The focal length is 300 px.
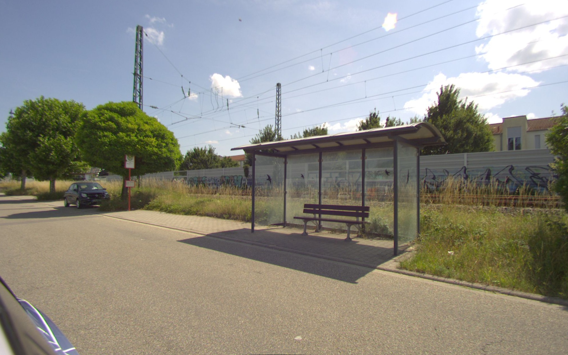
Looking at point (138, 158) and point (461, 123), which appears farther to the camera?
point (461, 123)

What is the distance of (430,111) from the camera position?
2688cm

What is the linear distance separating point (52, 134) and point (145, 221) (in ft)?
69.7

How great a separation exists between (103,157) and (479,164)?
2436cm

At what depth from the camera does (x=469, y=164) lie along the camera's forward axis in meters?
21.9

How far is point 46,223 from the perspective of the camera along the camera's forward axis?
11640mm

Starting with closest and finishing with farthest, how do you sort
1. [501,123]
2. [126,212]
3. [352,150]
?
[352,150] → [126,212] → [501,123]

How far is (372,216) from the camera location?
7.37 m

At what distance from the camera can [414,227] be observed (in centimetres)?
705

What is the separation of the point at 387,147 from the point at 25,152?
105 ft

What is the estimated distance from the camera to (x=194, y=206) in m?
13.6

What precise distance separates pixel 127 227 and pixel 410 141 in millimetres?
9267

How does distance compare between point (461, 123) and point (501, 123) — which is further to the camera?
point (501, 123)

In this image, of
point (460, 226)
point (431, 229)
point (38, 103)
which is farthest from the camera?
point (38, 103)

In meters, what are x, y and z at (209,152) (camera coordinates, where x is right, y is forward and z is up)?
(-13.45, 56.28, 4.41)

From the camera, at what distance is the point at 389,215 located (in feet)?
25.6

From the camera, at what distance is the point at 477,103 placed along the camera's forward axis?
2531cm

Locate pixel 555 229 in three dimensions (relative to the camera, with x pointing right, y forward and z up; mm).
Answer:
(4495, 4815, -839)

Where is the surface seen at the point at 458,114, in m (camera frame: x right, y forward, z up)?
(14.84, 24.50, 4.96)

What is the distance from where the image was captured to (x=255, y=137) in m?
40.9

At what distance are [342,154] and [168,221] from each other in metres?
6.98

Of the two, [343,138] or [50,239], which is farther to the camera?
[50,239]

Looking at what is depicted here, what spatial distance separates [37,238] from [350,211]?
28.2ft
